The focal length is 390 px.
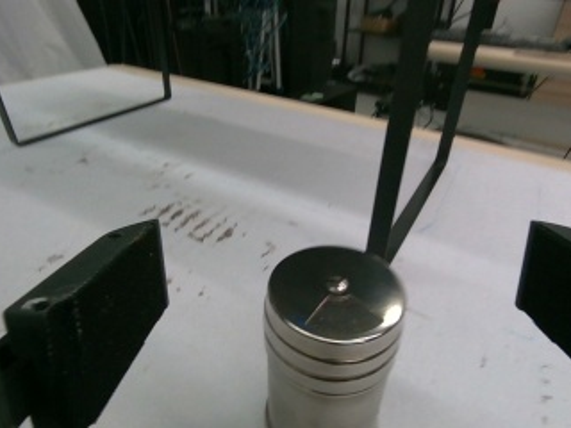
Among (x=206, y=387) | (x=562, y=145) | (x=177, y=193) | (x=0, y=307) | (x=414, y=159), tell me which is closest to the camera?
(x=206, y=387)

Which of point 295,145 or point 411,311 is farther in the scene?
point 295,145

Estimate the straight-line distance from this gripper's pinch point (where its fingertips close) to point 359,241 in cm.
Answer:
15.6

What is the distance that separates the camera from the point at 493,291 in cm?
22.3

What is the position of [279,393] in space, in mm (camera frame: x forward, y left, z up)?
(121, 2, -56)

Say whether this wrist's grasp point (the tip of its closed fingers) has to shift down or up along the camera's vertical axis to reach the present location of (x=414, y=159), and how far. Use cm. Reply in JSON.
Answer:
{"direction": "up", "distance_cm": 6.1}

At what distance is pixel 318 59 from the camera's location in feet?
7.876

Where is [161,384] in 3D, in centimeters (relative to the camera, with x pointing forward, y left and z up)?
(17.3, 5.4, -7.5)

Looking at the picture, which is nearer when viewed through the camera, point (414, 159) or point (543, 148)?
point (414, 159)

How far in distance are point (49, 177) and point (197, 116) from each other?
18.5 centimetres

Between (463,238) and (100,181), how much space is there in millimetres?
288

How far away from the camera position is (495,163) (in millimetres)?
377

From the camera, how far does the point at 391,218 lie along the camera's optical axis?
0.202m

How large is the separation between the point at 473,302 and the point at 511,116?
63.22 inches

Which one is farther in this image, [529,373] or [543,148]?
[543,148]

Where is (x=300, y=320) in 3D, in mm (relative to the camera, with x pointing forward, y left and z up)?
(102, -4, -28)

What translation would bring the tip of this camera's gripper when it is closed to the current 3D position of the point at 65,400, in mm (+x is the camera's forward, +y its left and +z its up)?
(-52, 48, -22)

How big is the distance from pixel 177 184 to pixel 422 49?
22.6 cm

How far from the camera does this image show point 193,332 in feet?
0.646

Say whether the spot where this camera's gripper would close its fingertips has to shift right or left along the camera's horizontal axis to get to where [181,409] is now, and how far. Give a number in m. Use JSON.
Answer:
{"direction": "left", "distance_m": 0.058}

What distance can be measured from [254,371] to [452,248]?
158 millimetres

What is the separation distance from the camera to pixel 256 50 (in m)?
2.292

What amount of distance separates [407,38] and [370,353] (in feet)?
0.420

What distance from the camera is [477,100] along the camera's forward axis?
157.6 centimetres

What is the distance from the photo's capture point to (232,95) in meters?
0.546

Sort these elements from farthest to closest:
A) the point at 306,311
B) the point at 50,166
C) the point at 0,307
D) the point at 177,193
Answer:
the point at 50,166
the point at 177,193
the point at 0,307
the point at 306,311

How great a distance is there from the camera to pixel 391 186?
192 millimetres
